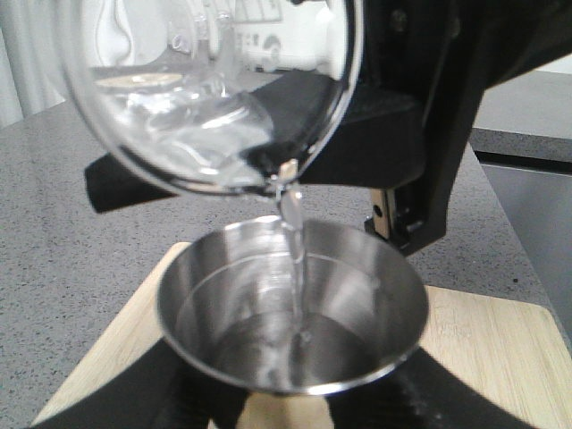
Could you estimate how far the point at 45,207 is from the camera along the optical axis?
42.2 centimetres

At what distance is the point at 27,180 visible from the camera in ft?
1.535

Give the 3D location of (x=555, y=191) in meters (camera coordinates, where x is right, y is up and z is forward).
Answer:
(0.444, 0.008, 0.734)

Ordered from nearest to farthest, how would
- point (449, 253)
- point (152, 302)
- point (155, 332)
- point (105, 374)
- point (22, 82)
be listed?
point (105, 374) < point (155, 332) < point (152, 302) < point (449, 253) < point (22, 82)

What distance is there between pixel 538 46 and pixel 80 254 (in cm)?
35.4

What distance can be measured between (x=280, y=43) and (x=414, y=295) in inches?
2.58

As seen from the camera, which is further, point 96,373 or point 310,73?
point 96,373

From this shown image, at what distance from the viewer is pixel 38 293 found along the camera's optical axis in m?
0.319

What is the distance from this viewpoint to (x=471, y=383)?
248mm

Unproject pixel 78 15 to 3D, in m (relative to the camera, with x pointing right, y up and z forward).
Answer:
(-0.032, 0.027, 0.068)

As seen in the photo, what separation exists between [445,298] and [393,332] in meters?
0.217

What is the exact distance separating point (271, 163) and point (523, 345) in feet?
0.860

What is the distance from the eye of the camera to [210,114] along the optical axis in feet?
0.277

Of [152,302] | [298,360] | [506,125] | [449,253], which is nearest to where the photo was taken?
[298,360]

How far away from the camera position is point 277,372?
0.126m

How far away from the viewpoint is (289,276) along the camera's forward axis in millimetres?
137

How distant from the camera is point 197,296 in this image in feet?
0.392

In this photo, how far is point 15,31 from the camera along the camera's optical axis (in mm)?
604

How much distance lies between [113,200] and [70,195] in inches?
15.72

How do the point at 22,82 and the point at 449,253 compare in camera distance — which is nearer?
the point at 449,253

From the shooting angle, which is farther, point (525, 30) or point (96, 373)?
point (96, 373)

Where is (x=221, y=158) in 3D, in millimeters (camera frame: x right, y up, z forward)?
(-12, 7, 81)

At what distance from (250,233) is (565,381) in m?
0.228
